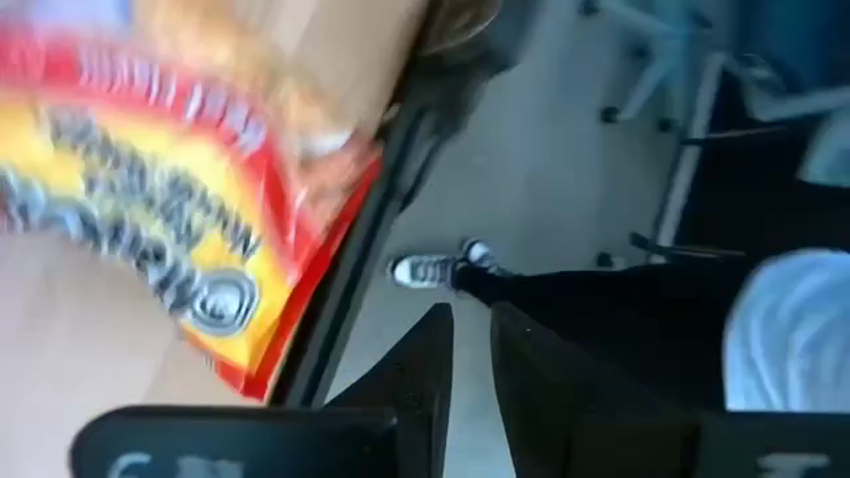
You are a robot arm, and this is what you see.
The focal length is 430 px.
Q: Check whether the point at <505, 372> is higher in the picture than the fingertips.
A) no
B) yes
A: A
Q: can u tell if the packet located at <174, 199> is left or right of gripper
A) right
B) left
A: B
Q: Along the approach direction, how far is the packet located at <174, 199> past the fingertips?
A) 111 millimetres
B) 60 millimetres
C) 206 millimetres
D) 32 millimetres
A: D
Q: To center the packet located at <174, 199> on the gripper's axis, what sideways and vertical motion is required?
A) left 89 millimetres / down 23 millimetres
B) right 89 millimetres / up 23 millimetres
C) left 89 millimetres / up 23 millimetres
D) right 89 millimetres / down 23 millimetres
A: C
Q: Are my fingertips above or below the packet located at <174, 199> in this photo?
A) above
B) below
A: B
